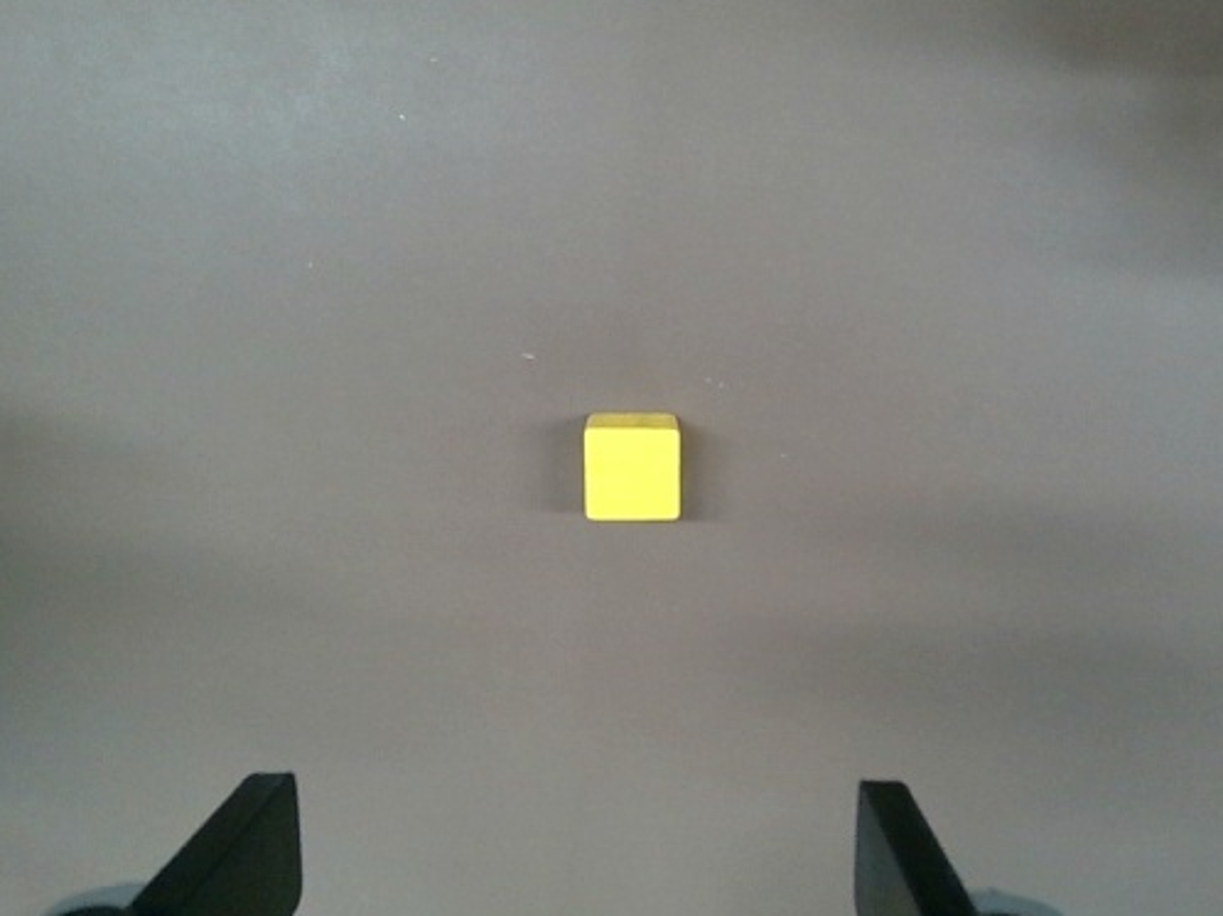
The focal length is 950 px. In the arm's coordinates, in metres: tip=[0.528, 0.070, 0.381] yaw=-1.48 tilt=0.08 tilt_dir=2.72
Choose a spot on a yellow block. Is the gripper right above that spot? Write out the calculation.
Yellow block: pixel (629, 448)
Where the gripper would land: (646, 455)
Gap right in the image ≈ -0.009 m
Gap up in the image ≈ 0.004 m
Image right, in the arm's axes = (cos(yaw), sin(yaw)) = (cos(-1.48), sin(-1.48)) = (0.091, -0.996)
Image up, in the arm's axes = (-sin(yaw), cos(yaw)) = (0.996, 0.091)
Move = gap right × image right + gap up × image up = -0.009 × (0.091, -0.996) + 0.004 × (0.996, 0.091) = (0.003, 0.009) m
Goal = tip + move = (0.528, 0.070) + (0.003, 0.009) = (0.531, 0.079) m
Length of the move = √(0.003² + 0.009²) = 0.009 m
Lined up (within 0.02 m)? 0.009 < 0.02, so yes
